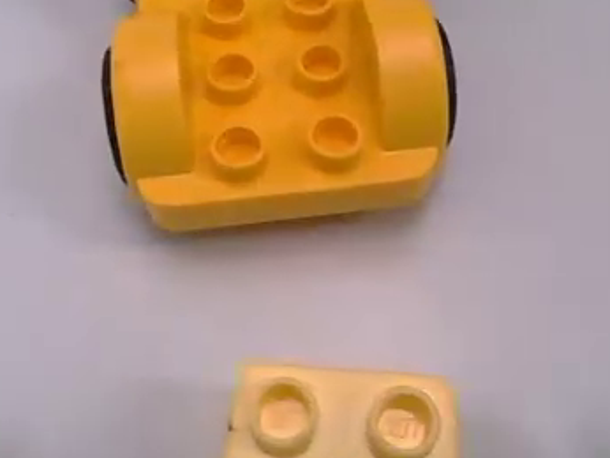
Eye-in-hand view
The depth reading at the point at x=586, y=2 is 16 cm.
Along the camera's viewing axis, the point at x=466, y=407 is 12 cm out.
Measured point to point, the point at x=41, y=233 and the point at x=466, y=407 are 8 cm apart.
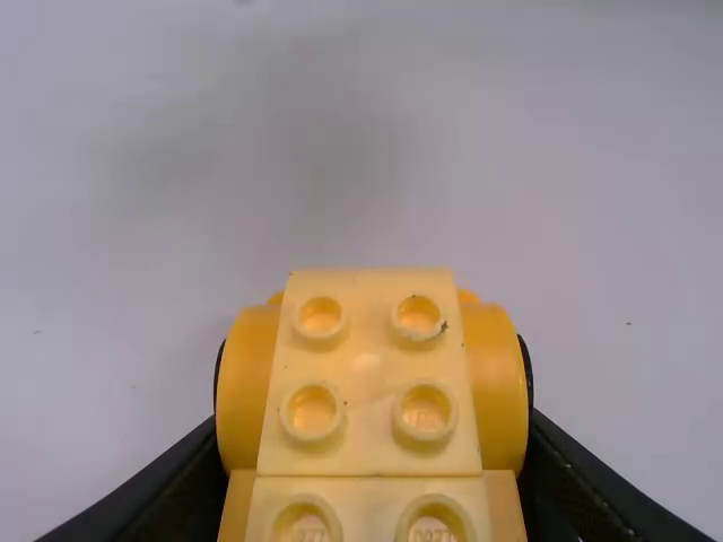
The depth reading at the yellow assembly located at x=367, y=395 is 6 cm.
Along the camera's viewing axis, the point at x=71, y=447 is 10 cm out.
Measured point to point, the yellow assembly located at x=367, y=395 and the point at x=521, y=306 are 7 cm apart.
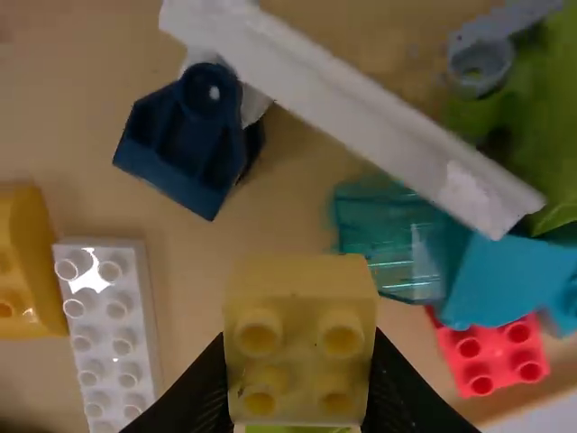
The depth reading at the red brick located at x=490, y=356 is 12 cm.
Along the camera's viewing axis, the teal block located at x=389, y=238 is 11 cm out.
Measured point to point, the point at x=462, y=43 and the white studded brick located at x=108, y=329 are 15 cm apart.
